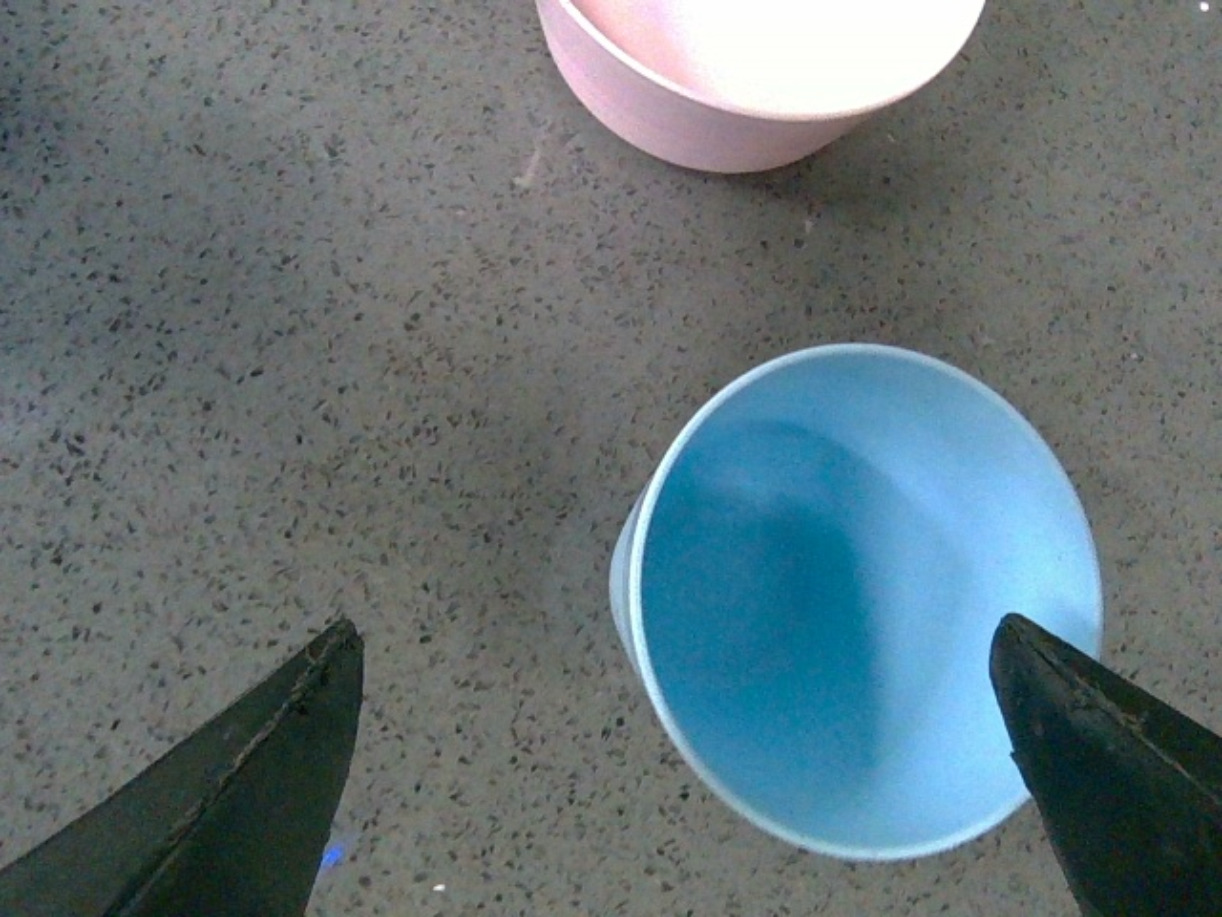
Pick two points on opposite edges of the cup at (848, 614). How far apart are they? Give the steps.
Real size ≈ 7.7 cm
Edges: (746, 819), (968, 376)
Size in the image = sqrt((968 - 746)^2 + (819 - 376)^2) = 496 px
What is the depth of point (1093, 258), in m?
0.240
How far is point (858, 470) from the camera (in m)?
0.165
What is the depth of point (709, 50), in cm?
22.0
